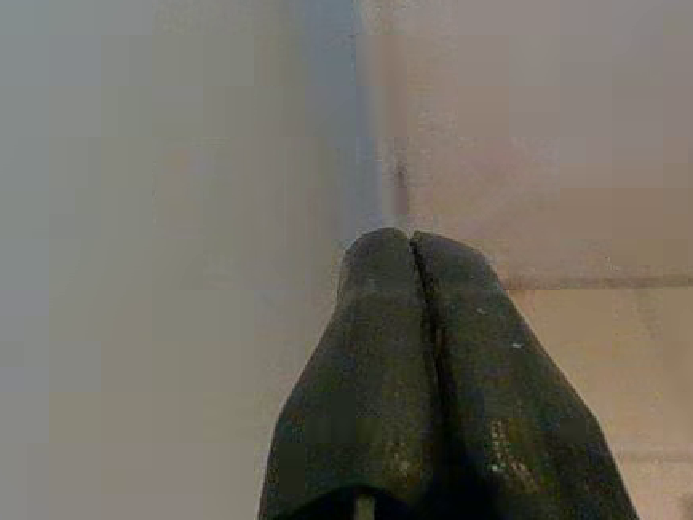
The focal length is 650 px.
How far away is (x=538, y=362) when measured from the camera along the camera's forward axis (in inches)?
2.62

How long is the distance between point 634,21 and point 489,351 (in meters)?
0.944

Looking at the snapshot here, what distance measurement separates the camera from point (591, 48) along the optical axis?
2.914ft

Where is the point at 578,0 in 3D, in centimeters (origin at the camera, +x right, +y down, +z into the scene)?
(31.8, -35.4, 85.5)

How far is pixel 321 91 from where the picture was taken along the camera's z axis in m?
0.975

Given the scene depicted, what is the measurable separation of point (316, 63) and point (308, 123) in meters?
0.093

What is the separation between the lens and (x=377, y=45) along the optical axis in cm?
92.4

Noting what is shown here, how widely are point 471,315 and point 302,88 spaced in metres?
0.895

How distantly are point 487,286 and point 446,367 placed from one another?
0.017 meters

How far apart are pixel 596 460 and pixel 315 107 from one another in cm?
96.5

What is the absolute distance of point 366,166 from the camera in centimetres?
104.7

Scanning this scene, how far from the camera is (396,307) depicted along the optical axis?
0.238 ft

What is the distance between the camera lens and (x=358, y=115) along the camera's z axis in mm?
993

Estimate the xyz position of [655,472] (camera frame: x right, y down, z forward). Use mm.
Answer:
(414, 285, 877)

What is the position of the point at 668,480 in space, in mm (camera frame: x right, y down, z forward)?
(426, 292, 869)

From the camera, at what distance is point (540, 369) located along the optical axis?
0.216 ft

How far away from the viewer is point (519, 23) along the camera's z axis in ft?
2.895
